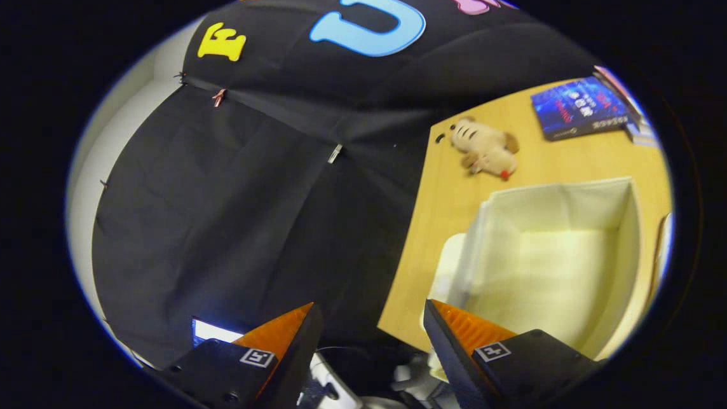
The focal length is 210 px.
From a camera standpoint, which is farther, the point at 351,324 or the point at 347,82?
the point at 351,324

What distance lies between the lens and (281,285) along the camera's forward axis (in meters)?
0.696

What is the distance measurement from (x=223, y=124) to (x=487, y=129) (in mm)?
958

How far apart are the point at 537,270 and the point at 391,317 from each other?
398mm

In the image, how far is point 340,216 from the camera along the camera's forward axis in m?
0.847

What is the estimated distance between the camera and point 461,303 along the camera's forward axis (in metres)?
0.199

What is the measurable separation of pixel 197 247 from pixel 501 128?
3.596ft

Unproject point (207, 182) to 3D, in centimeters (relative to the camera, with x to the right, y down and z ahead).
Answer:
(-60.1, -11.1, 63.7)

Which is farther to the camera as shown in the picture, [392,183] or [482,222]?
[392,183]

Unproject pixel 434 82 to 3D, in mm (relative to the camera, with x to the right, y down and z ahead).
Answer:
(228, -477, 556)

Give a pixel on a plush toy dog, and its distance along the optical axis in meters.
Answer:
[487,151], 0.403 meters

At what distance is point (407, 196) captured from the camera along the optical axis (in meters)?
1.007

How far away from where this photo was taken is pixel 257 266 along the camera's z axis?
26.63 inches

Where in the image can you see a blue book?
(580,108)

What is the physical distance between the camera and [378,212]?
917mm

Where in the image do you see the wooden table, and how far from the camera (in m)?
[450, 194], 0.542 m

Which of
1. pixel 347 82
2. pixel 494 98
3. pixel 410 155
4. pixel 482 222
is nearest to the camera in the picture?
pixel 482 222

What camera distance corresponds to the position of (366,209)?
898 millimetres

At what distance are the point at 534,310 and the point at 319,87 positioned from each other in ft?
3.158

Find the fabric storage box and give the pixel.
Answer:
(621, 264)

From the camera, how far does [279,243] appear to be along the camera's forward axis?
0.730 meters
